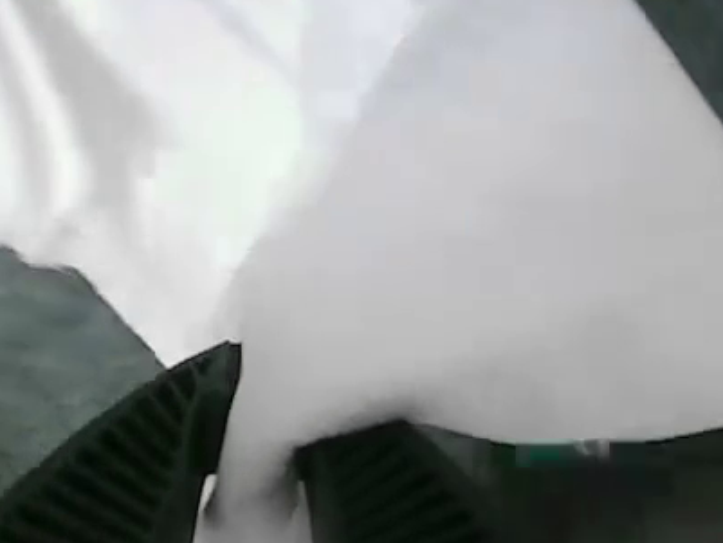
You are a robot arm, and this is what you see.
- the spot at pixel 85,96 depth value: 20.7 centimetres.
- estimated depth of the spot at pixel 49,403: 24.1 centimetres.
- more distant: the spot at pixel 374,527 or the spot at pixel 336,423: The spot at pixel 336,423.
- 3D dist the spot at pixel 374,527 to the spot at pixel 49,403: 17.5 centimetres.
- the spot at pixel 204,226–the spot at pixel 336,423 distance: 12.0 centimetres.
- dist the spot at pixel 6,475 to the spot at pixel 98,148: 10.9 centimetres.
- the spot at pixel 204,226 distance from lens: 22.3 centimetres.
